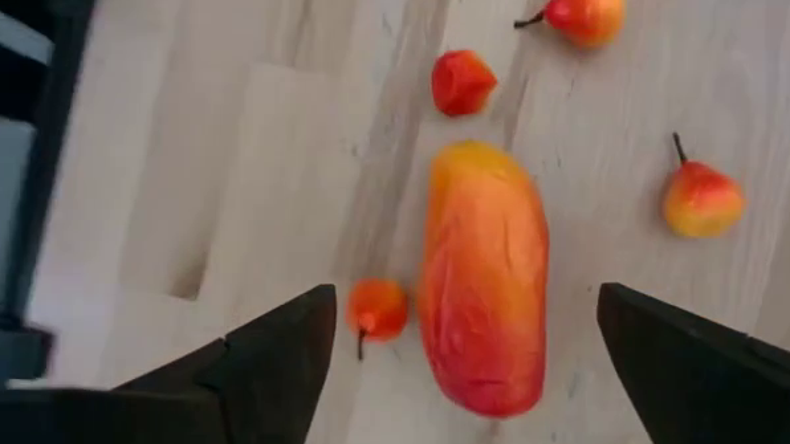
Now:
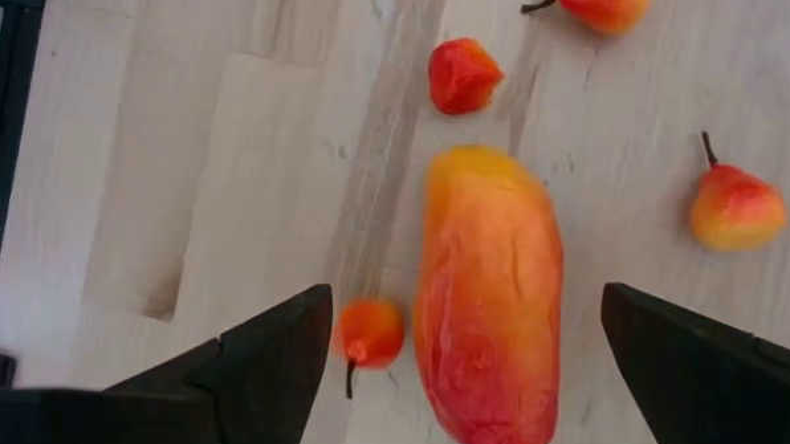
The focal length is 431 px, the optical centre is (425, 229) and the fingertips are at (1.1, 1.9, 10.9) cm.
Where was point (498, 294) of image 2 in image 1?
[492, 268]
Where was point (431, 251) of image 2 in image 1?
[433, 233]
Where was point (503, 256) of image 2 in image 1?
[496, 236]
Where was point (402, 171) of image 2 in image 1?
[407, 167]
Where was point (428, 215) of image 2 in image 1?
[431, 201]
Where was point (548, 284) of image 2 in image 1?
[535, 260]
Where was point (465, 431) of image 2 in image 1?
[463, 390]
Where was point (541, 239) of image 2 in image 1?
[529, 222]
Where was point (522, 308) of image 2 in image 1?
[513, 280]
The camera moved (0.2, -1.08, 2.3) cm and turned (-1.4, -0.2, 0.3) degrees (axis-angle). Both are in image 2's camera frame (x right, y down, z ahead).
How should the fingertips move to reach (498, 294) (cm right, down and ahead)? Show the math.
Same point in image 1: (492, 268)
Lens distortion: small
With the camera's turn undone = (492, 268) rotated by (1.4, 0.2, -0.3) degrees = (494, 257)
Disparity in y = 257 − 294 = -37 px
Pixels from centre = 257 − 229 = 28 px
Depth = (focal length × move down − pixels from centre × move ahead) / disparity = (431 × (-1.08) − 28 × 2.3) / (-37) = (-465.48 − 64.4) / (-37) = -529.88 / (-37) = 14.3 cm
Right of the camera = (x − centre x) × depth / focal length = (498 − 425) × 14.3 / 431 = 2.4 cm
Down from the camera = (y − centre y) × depth / focal length = (294 − 229) × 14.3 / 431 = 2.2 cm
Offset = (right, down, depth) − fingertips = (2.4, 2.2, 14.3) − (1.1, 1.9, 10.9) = (1.3, 0.3, 3.4) cm
Between the fingers? no
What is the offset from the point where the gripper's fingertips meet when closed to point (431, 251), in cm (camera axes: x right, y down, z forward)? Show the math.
Same point in image 1: (433, 233)
Lens distortion: small
With the camera's turn undone = (433, 233) rotated by (1.4, 0.2, -0.3) degrees = (434, 222)
Disparity in y = 222 − 251 = -29 px
Pixels from centre = 222 − 229 = -7 px
Depth = (focal length × move down − pixels from centre × move ahead) / disparity = (431 × (-1.08) − (-7) × 2.3) / (-29) = (-465.48 − (-16.1)) / (-29) = -449.38 / (-29) = 15.5 cm
Right of the camera = (x − centre x) × depth / focal length = (431 − 425) × 15.5 / 431 = 0.2 cm
Down from the camera = (y − centre y) × depth / focal length = (251 − 229) × 15.5 / 431 = 0.8 cm
Offset = (right, down, depth) − fingertips = (0.2, 0.8, 15.5) − (1.1, 1.9, 10.9) = (-0.9, -1.1, 4.6) cm
Between the fingers? no
